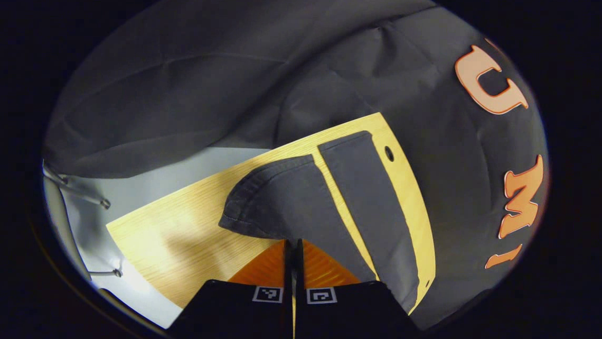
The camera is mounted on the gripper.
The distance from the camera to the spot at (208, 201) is 17 cm.
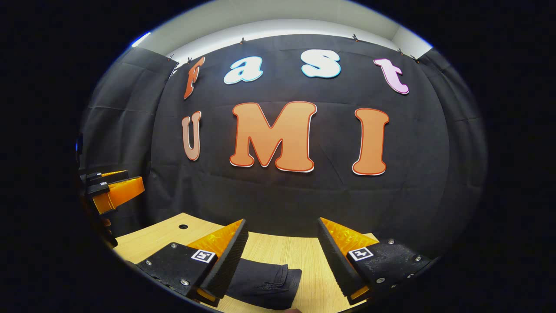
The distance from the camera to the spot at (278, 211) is 57 cm.
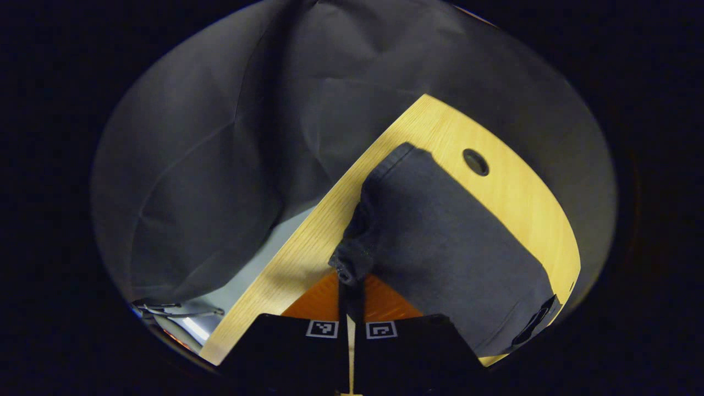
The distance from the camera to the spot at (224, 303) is 69 cm.
